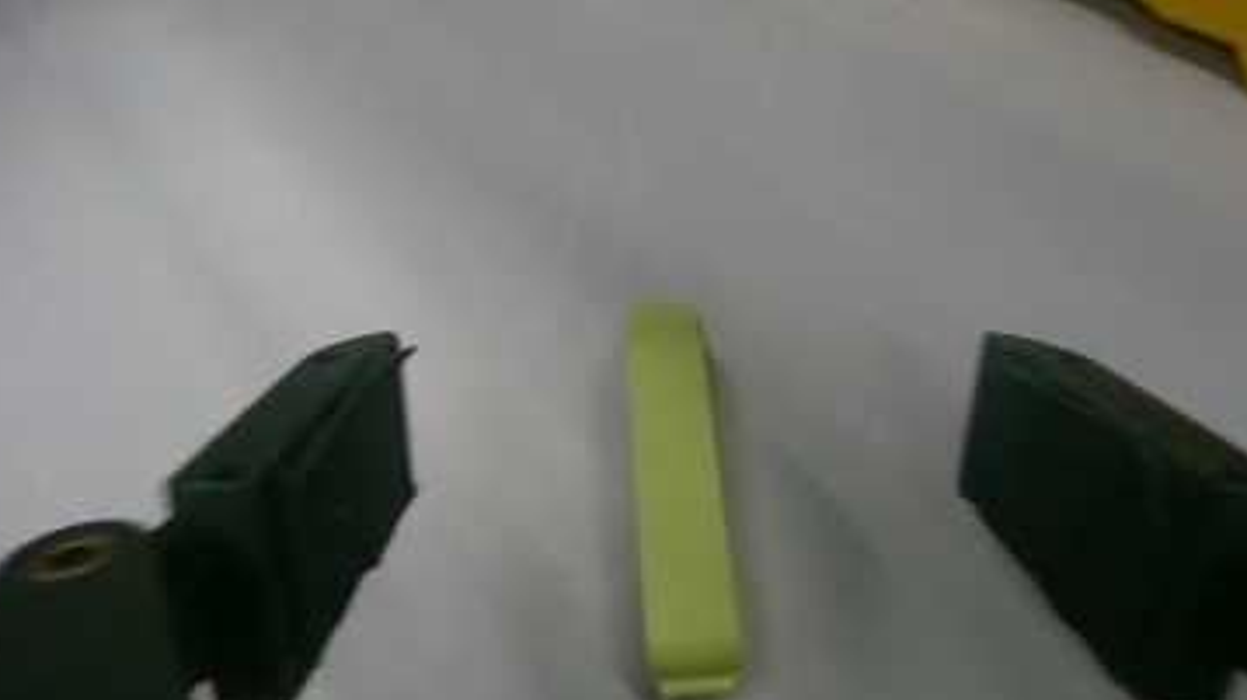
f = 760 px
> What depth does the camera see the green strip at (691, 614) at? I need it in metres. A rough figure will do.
0.10 m
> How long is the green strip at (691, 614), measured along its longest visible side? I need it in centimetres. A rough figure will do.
6 cm
